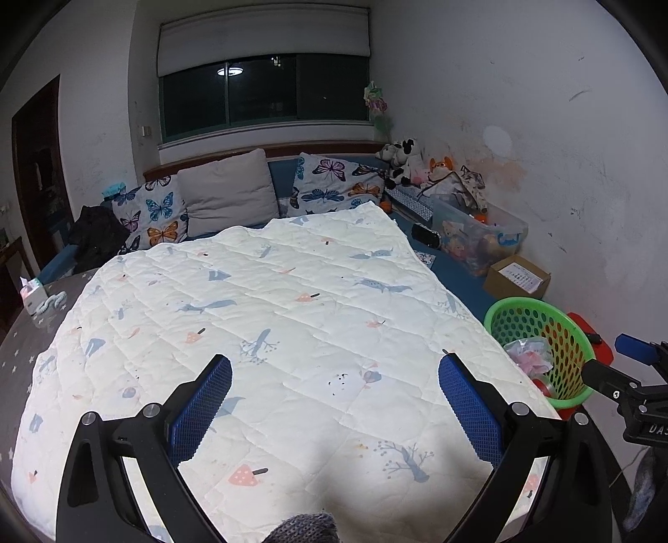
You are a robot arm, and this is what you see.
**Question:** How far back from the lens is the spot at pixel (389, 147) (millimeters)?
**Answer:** 1610 mm.

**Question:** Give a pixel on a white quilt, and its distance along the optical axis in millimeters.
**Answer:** (272, 317), 358 mm

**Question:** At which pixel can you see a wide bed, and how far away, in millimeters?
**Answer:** (375, 306), 375 mm

